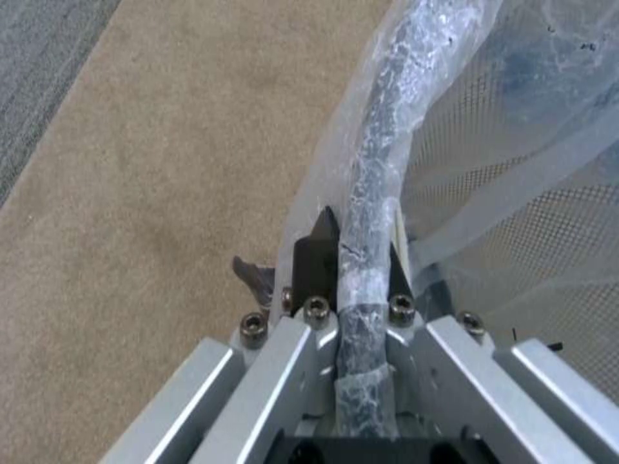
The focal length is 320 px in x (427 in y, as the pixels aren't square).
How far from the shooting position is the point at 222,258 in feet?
1.42

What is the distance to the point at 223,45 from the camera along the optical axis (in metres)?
0.57

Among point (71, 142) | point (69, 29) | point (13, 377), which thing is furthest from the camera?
point (69, 29)

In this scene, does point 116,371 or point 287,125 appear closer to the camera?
point 116,371

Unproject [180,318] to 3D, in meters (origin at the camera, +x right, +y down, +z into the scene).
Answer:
(-0.166, 0.080, 0.401)

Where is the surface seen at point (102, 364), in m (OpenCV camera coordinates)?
(-0.251, 0.117, 0.375)

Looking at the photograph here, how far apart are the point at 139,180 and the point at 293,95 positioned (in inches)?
10.51

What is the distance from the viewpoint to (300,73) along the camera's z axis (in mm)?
563

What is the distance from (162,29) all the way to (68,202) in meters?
0.29

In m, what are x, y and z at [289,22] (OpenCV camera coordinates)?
(-0.040, -0.310, 0.606)

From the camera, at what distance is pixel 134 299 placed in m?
0.40

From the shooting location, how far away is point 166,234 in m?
0.44

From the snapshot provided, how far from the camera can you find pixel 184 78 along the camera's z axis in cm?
53.3

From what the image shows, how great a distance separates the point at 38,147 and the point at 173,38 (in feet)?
0.83

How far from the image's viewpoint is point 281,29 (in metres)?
0.60

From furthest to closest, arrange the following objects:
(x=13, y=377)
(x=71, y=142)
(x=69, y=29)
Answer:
(x=69, y=29) → (x=71, y=142) → (x=13, y=377)

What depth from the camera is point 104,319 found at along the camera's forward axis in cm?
39.1

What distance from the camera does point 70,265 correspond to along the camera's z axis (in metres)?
0.41

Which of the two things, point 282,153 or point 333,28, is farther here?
point 333,28

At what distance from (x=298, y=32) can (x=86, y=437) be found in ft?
1.88

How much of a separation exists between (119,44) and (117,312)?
1.214 feet

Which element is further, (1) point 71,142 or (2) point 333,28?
(2) point 333,28

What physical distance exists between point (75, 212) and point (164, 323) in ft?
0.60
